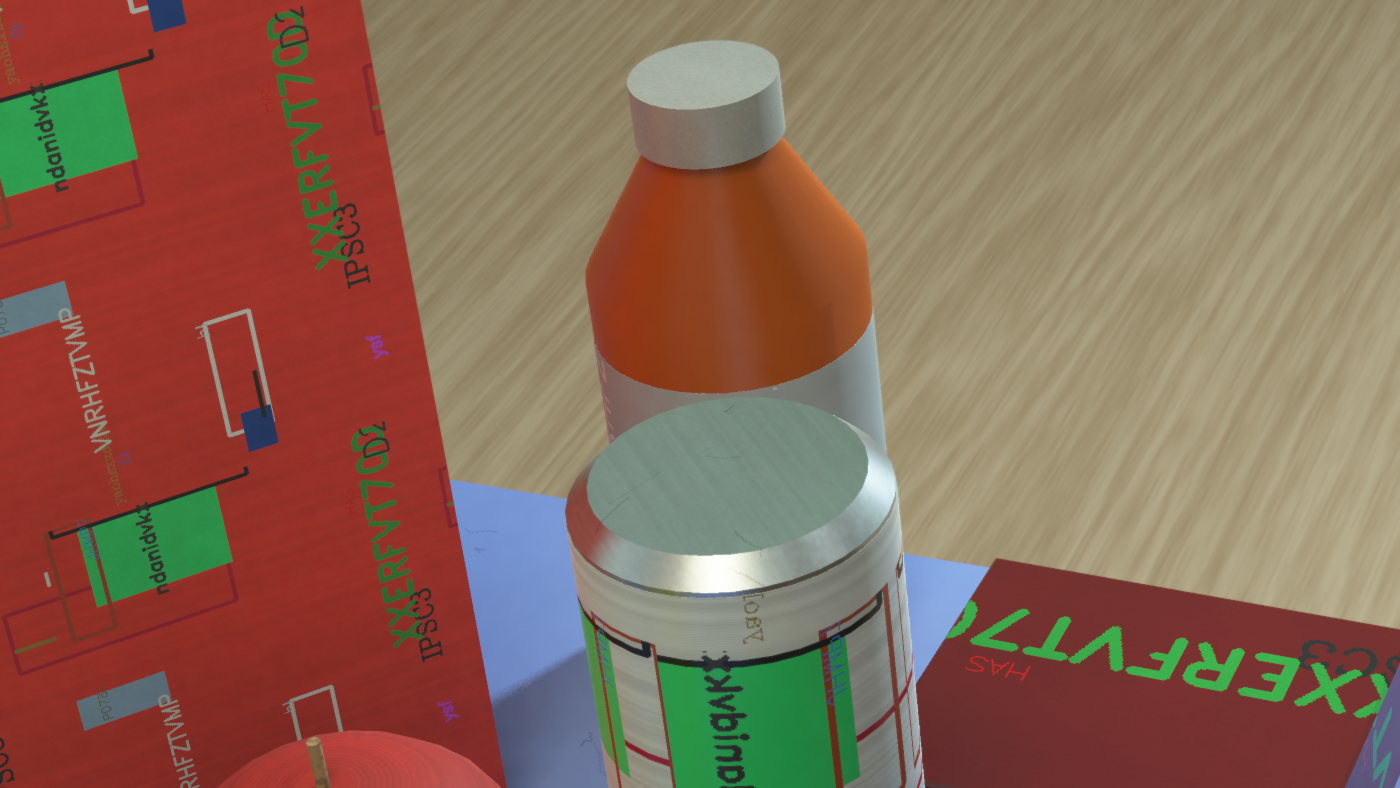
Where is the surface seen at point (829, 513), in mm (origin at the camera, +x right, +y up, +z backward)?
(20, -18, -471)

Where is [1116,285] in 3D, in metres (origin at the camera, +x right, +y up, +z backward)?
(0.276, 0.072, -2.020)

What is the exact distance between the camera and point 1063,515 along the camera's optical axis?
1804 millimetres

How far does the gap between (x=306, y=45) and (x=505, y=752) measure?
184 mm

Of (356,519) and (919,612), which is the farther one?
(919,612)

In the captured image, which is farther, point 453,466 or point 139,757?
point 453,466

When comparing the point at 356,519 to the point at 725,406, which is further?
the point at 356,519

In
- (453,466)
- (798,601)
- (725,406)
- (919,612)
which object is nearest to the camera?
(798,601)

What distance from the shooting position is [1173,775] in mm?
569

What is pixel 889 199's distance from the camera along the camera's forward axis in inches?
84.84

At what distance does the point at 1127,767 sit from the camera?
1.878 ft

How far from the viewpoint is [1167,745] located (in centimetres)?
57.7

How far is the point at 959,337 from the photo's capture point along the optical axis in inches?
78.22

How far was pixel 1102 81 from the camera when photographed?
2273 mm

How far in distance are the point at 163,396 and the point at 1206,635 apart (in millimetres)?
210

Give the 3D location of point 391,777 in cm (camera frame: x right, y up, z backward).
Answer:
(-5.4, -6.7, -53.5)

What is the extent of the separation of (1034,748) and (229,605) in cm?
15.4

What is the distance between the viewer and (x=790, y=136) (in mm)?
2253

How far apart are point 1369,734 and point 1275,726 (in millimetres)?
17

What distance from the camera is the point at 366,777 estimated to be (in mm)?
535

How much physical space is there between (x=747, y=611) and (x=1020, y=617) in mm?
161

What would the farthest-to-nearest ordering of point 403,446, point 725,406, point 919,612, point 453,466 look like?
1. point 453,466
2. point 919,612
3. point 403,446
4. point 725,406

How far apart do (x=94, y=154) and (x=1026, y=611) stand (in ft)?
0.701
